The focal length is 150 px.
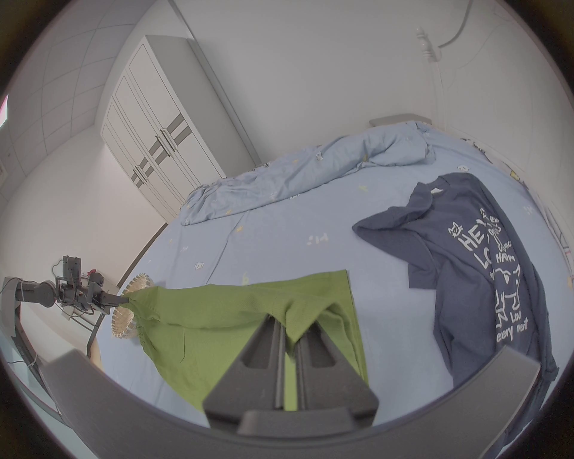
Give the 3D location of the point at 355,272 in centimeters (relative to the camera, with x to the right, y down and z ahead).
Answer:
(12.9, 8.0, 26.6)

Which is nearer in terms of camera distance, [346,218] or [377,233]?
[377,233]

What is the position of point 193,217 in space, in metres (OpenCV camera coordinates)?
(-0.550, -0.075, 0.831)

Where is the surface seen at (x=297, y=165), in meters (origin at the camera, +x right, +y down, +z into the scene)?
(0.044, -0.263, 0.609)

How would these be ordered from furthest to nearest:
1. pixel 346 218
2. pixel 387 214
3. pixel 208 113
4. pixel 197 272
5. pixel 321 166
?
pixel 208 113
pixel 321 166
pixel 197 272
pixel 346 218
pixel 387 214

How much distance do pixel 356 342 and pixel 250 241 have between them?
0.383 m

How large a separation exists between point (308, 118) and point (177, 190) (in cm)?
154.5

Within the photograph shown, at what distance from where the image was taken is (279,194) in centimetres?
57.8

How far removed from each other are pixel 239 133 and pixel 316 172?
1.312m

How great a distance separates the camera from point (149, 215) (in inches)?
81.70

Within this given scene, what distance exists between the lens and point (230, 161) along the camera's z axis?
1.273 m

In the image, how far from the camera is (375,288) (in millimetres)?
230

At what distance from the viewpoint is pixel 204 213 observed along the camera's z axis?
30.17 inches

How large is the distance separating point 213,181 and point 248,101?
0.830 metres

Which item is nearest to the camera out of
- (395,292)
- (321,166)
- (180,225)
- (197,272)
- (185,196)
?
(395,292)

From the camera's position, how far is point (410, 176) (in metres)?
0.385

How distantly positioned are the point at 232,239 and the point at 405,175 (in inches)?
24.14

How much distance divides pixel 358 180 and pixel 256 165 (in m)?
1.408

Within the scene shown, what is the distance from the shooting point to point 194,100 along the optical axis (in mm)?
903

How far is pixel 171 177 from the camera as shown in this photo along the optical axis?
4.421ft

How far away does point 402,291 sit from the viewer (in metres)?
0.203

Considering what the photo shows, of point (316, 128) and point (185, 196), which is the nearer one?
point (316, 128)

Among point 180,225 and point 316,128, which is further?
point 316,128
